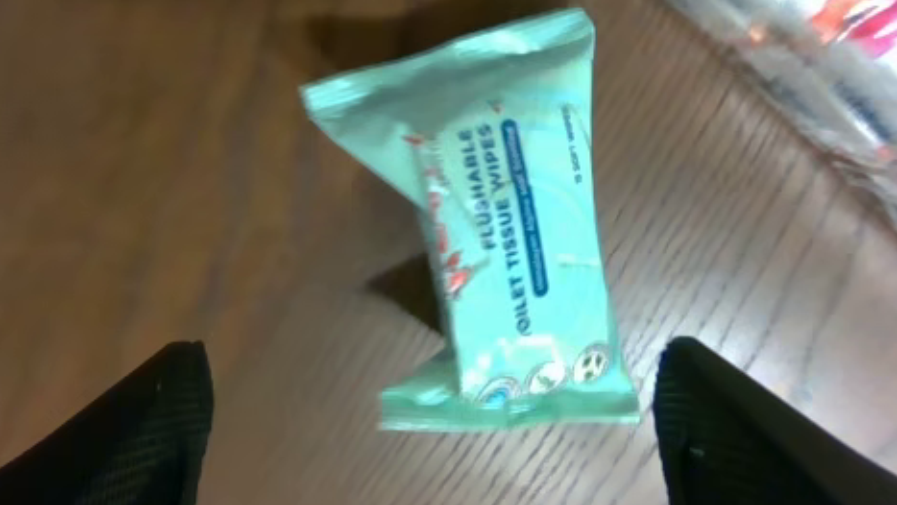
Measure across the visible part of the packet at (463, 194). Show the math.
Actual size: about 11.4 cm
Edges: (446, 45), (491, 429)
Apparent size = sqrt((491 - 446)^2 + (429 - 45)^2) = 387 px
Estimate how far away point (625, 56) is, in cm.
20.2
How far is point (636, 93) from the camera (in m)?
0.204
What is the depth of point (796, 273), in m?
0.216
